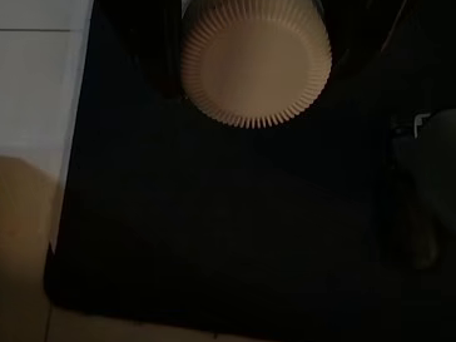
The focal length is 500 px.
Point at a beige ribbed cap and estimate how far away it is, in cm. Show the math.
Location: (254, 51)
Edges: (182, 48), (330, 48)
Span in the image = 330 − 182 = 148 px
Real span ≈ 2.4 cm
Depth = focal length × real span ÷ span in the image = 500 × 2.4 ÷ 148 = 8.1 cm
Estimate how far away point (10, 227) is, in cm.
61.7
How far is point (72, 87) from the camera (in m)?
0.636
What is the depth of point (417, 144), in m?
0.375
